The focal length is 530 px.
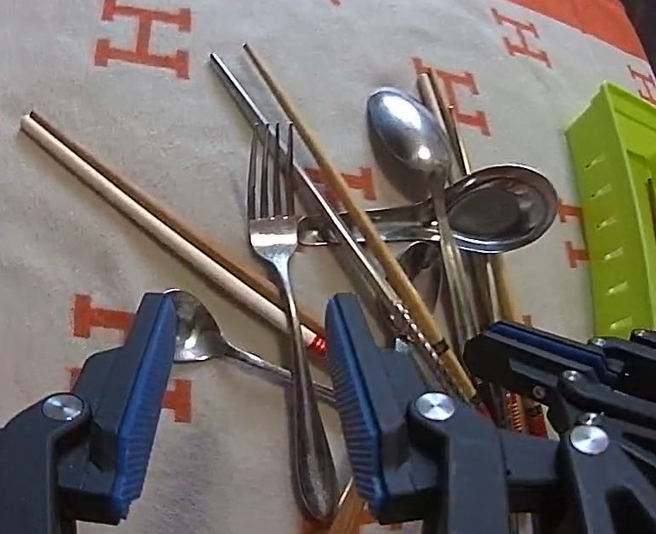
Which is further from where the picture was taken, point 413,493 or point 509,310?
point 509,310

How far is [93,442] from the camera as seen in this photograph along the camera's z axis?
7.6cm

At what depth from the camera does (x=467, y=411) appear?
0.086 m

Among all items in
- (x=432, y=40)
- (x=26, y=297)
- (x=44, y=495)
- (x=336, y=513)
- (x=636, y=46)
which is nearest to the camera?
(x=44, y=495)

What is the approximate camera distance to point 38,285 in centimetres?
17.7

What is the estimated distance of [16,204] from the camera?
180 mm

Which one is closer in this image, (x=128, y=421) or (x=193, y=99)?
(x=128, y=421)

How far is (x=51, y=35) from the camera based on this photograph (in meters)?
0.202

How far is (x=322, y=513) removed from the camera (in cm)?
19.9

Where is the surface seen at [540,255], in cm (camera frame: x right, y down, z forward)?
(12.1, -0.2, 28.4)

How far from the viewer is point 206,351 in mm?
196

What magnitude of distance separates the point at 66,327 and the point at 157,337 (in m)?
0.096

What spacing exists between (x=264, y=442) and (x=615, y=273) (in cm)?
21.4

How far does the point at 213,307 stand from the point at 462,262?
119 mm

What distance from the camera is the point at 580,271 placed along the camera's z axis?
0.969 feet

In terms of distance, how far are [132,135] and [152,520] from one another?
157 millimetres

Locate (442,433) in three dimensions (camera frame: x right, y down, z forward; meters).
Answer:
(0.019, 0.027, 0.081)

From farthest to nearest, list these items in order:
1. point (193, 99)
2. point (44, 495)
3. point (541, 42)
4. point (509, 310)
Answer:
1. point (541, 42)
2. point (509, 310)
3. point (193, 99)
4. point (44, 495)

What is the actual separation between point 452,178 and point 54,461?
0.235 meters

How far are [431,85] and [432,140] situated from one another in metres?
0.048

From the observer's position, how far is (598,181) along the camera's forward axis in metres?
0.296

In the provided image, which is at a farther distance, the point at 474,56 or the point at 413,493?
the point at 474,56

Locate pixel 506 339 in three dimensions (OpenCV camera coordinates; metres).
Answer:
(0.070, 0.030, 0.199)
